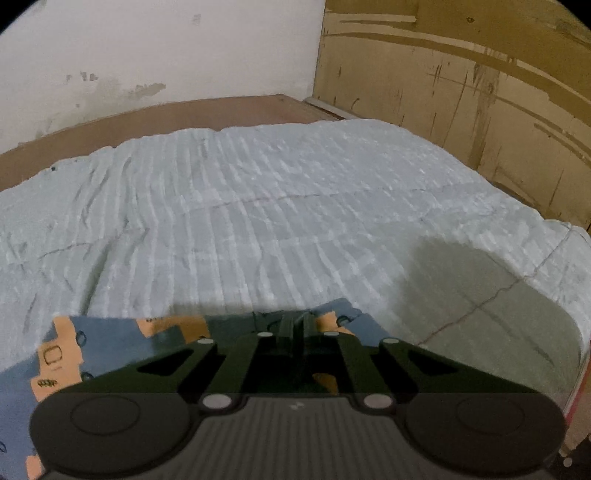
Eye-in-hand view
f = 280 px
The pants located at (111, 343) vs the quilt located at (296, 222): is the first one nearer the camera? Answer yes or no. yes
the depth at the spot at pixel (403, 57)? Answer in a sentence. The camera is separated from the spot at pixel (403, 57) by 69 cm.
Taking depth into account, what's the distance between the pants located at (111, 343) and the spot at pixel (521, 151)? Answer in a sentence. The 3D distance between the pants located at (111, 343) and the spot at pixel (521, 151) comes to 81 cm.
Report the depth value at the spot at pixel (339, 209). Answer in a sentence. Looking through the camera, the spot at pixel (339, 209) is about 30 cm away.
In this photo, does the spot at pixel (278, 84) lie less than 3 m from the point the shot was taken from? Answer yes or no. yes
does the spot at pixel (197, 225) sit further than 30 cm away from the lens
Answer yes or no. no
